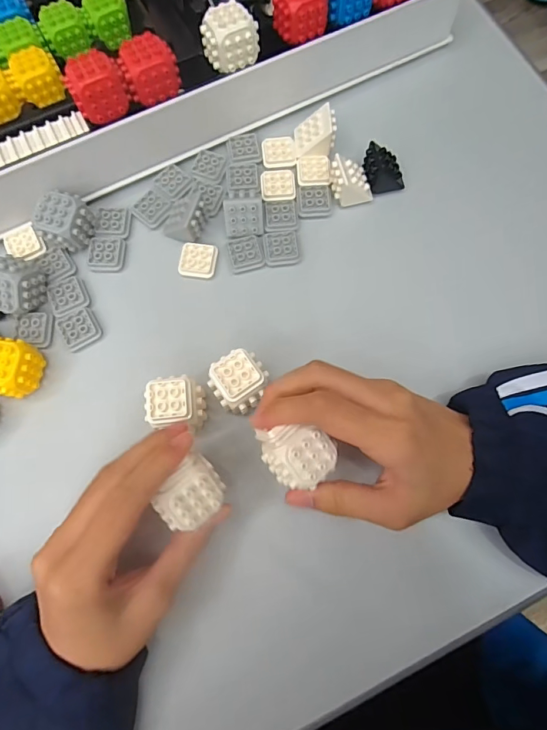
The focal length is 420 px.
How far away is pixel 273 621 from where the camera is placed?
0.270 meters

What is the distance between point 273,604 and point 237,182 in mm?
312

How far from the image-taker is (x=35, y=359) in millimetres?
289

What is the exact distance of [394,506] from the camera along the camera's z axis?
0.747 feet

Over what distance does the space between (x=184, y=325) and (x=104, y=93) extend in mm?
164

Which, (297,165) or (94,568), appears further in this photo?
(297,165)

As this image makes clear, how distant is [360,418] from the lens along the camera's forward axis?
21.3cm

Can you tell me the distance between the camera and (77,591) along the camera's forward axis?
0.194m

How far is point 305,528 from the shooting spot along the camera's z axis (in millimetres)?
284

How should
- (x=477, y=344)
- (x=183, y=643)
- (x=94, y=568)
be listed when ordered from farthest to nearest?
1. (x=477, y=344)
2. (x=183, y=643)
3. (x=94, y=568)

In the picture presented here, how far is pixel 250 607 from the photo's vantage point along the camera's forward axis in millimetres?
271

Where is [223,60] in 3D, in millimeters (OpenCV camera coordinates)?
(-36, -221, 304)

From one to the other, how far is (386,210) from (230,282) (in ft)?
0.464

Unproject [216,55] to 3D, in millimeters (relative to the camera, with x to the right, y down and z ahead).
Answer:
(-41, -224, 303)

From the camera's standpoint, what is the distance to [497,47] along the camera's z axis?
37.5 cm

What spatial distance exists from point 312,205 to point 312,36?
0.400 feet

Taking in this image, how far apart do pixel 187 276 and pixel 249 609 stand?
0.781 ft

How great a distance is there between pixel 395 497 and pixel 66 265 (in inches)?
11.34

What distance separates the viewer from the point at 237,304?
316 mm

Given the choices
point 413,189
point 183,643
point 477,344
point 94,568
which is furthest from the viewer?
point 413,189

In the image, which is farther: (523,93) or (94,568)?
(523,93)

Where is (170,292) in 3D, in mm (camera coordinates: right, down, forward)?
(-79, -55, 320)
